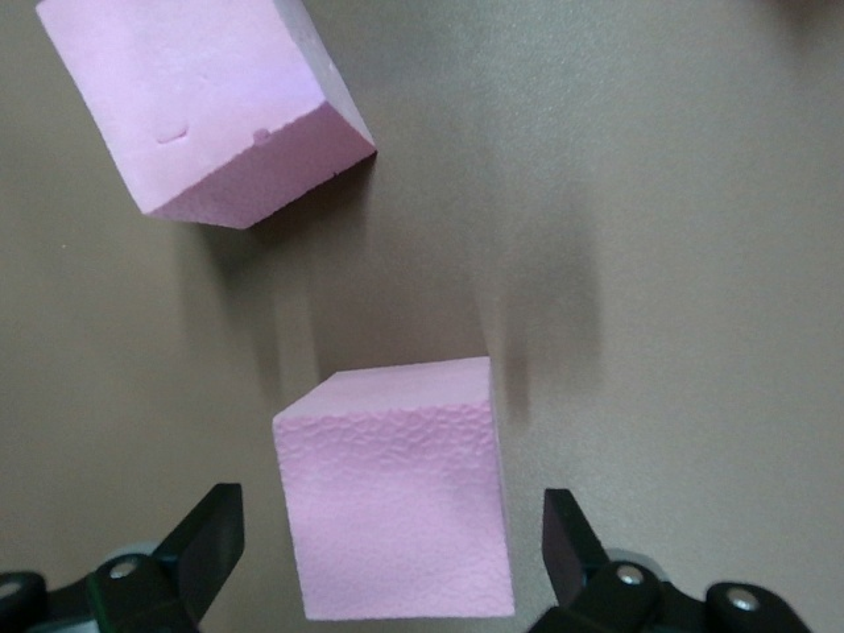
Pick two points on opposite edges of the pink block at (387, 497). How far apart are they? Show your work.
Physical span ≈ 5.8 cm
Opposite edges: (286, 507), (500, 486)
Span in pixels = √((500 - 286)² + (507 - 486)²) = 215 px
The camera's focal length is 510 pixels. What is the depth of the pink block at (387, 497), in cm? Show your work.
Depth = focal length × physical span / span in pixels = 510 × 5.8 / 215 = 13.8 cm
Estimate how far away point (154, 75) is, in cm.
13.3
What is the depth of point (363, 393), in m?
0.153
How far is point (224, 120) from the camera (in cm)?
13.2
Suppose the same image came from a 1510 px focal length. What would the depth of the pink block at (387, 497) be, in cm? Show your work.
Depth = focal length × physical span / span in pixels = 1510 × 5.8 / 215 = 40.7 cm
